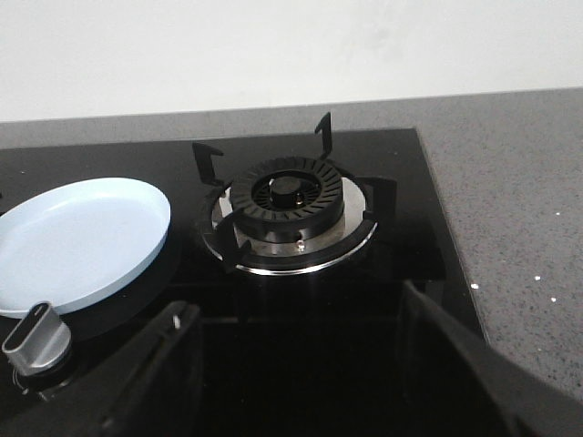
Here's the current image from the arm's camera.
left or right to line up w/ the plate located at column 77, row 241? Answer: Left!
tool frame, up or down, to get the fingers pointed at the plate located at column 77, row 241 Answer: Down.
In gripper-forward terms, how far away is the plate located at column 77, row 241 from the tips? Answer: Approx. 296 mm.
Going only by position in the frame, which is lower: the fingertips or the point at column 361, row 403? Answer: The point at column 361, row 403.
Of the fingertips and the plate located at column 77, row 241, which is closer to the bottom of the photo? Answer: The fingertips.
